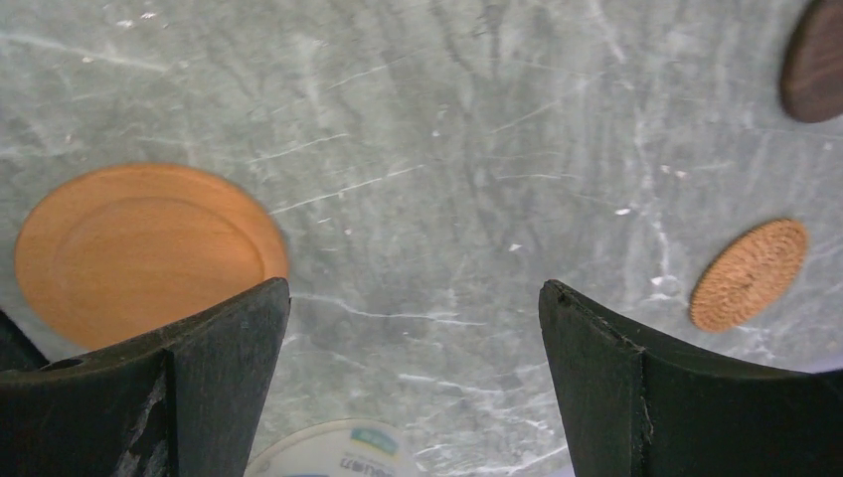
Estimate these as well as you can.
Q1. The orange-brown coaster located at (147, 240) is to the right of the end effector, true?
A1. No

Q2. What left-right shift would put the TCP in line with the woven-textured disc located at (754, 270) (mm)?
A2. Right by 236 mm

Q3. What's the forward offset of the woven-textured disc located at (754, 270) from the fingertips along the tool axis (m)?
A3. 0.096 m

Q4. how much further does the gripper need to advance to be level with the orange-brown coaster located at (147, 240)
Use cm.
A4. 1.8 cm

